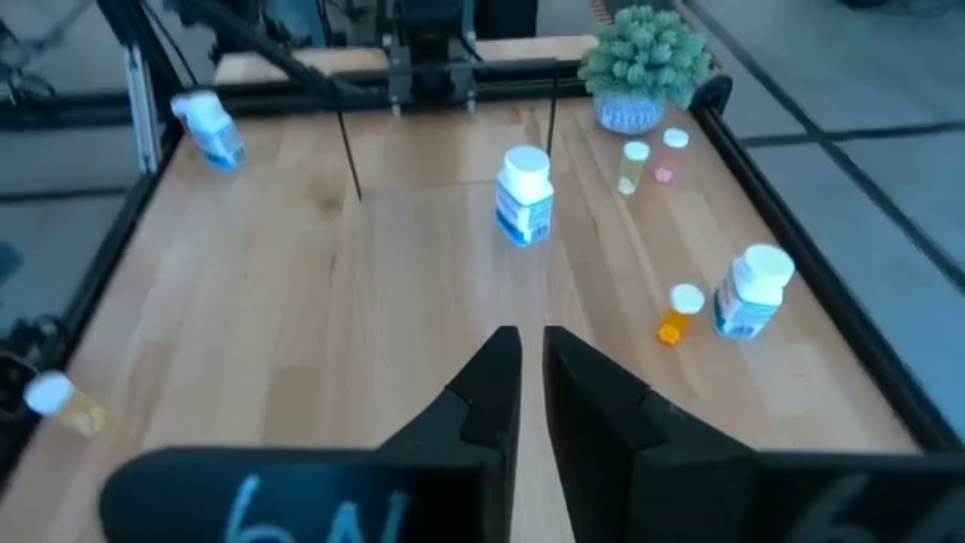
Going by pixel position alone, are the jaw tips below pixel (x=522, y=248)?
yes
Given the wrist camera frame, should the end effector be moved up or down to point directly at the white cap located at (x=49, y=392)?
down
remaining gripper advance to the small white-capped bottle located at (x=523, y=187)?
322 millimeters
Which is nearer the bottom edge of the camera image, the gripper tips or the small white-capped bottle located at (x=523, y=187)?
the gripper tips
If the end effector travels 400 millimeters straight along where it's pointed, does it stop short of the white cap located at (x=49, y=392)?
no
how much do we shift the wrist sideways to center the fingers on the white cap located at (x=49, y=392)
left by 331 millimeters
